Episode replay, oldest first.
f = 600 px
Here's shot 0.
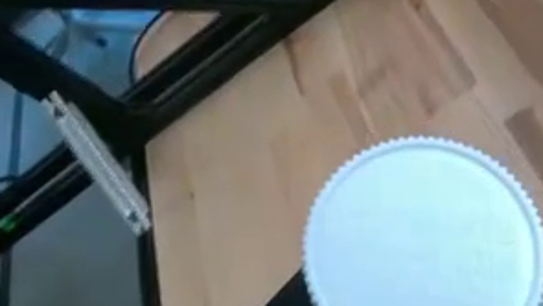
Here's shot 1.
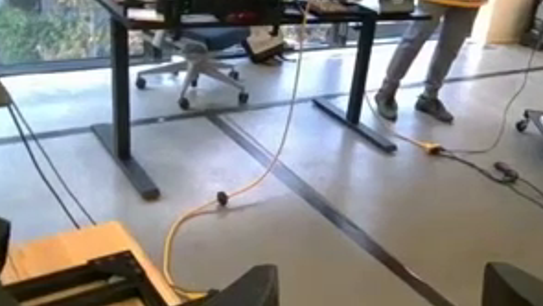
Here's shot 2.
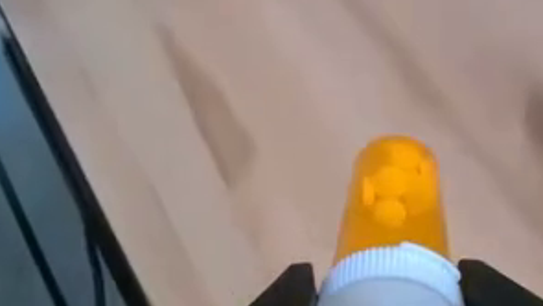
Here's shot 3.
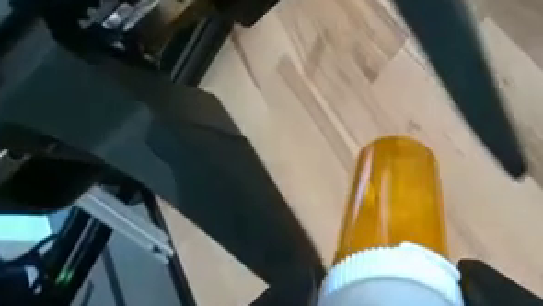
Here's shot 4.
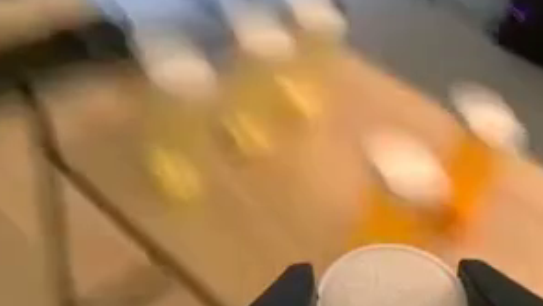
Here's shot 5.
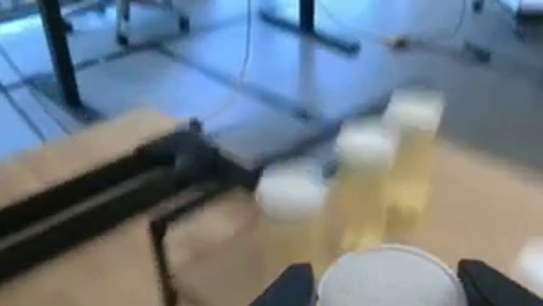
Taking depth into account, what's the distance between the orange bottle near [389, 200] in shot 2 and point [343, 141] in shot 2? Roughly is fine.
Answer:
~15 cm
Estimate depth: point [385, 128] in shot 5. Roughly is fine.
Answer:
The camera is 27 cm from point [385, 128] in shot 5.
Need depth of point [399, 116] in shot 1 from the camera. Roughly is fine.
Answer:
It's about 373 cm away.
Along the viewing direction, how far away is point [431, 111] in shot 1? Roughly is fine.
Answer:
379 cm.
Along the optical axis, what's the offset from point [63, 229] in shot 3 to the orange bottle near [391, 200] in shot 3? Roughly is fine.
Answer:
Around -65 cm, I think.
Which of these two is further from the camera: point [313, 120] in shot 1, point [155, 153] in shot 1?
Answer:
Probably point [313, 120] in shot 1.
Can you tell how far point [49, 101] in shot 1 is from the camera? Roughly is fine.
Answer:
The depth is 346 cm.
